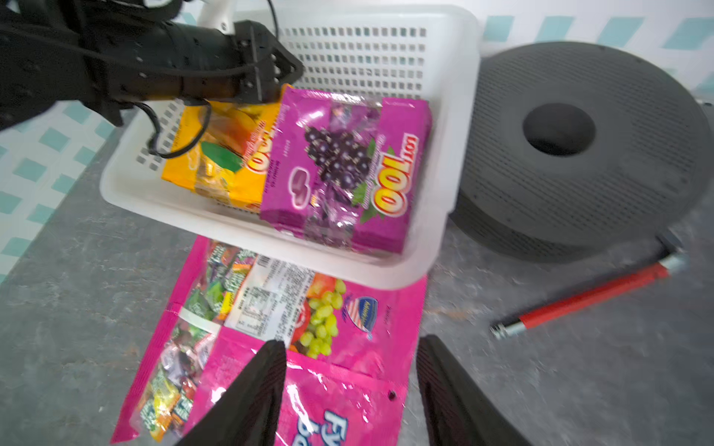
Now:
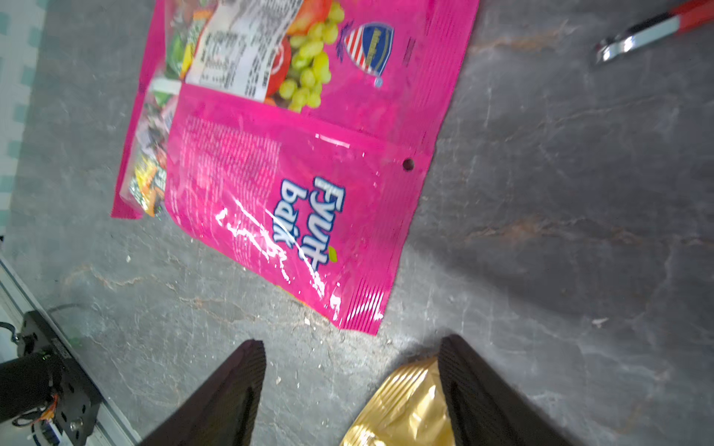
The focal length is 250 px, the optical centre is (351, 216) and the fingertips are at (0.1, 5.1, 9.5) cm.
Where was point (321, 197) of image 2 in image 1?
[330, 429]
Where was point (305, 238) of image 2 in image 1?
out of view
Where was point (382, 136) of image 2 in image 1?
[373, 375]
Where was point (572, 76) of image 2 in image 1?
[482, 340]
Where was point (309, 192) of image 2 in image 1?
[320, 426]
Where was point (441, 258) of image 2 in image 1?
out of view
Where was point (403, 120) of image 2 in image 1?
[386, 363]
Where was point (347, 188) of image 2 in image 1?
[349, 418]
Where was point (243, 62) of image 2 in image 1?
[274, 315]
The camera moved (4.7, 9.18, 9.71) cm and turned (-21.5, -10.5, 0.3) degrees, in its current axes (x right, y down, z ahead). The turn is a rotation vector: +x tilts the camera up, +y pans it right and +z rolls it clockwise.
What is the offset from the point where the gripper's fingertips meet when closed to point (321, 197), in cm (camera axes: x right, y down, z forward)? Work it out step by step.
In image 1: (330, 429)
Lens distortion: small, but non-square pixels can throw off triangulation
Estimated depth ≈ 16.4 cm
Right of the camera = (x - centre x) * depth / focal length = (321 - 351) * 16.4 / 250 = -2.0 cm
Down from the camera = (y - centre y) * depth / focal length = (197 - 216) * 16.4 / 250 = -1.2 cm
From the fingertips = (right, down, depth) - fingertips = (-2.0, -1.2, 16.4) - (0.1, 5.1, 9.5) = (-2.1, -6.3, 6.9) cm
If I closed now, would that point be between the fingertips? no
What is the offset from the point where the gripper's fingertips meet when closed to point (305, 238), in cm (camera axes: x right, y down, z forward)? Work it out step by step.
In image 1: out of view, so can't triangulate
Estimated depth ≈ 16.5 cm
Right of the camera = (x - centre x) * depth / focal length = (305 - 351) * 16.5 / 250 = -3.0 cm
Down from the camera = (y - centre y) * depth / focal length = (238 - 216) * 16.5 / 250 = 1.5 cm
From the fingertips = (right, down, depth) - fingertips = (-3.0, 1.5, 16.5) - (0.1, 5.1, 9.5) = (-3.1, -3.6, 7.0) cm
If I closed now, would that point be between the fingertips? no
